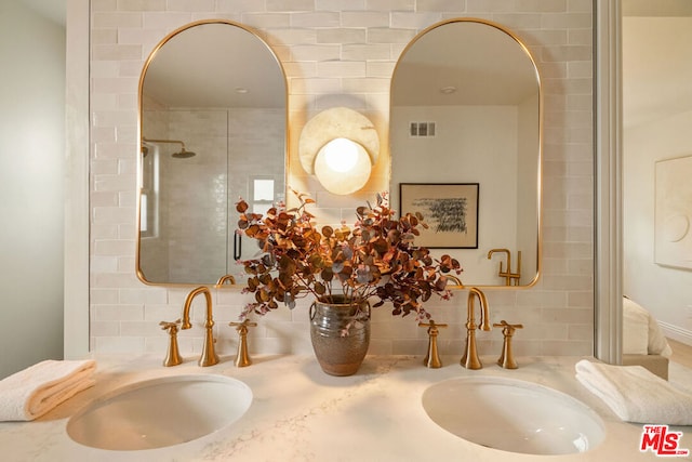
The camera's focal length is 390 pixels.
Depth check: is the spot at pixel (x=173, y=299) in front of the dried foliage arrangement at (x=342, y=259) from the camera's point of view? Return a boolean.
false
Is the gold mirror frame at (x=539, y=160) nearer the camera than the ceramic vase at (x=340, y=334), or is it the reverse?
ceramic vase
From this vantage point, how far off is the arched mirror with gold frame at (x=471, y=148)? (in metres) Roughly is fine. Just the number.
1.2
Where along the depth axis is the spot at pixel (x=161, y=43), counting from the camera? (in metres) Roughly is fine. Just the number.
1.3
Tell me the distance between the camera and the spot at pixel (x=577, y=52). (in metres) Roughly is fine. Just the number.
1.3
Give me the direct distance from the spot at pixel (x=660, y=328) to the dried foliage arrangement at (x=342, y=259). (in metres) Roughly is fine. Just the number.
1.1
Report the depth value at the spot at pixel (x=660, y=328). (in metres) Roughly is fine. Just the number.
1.3
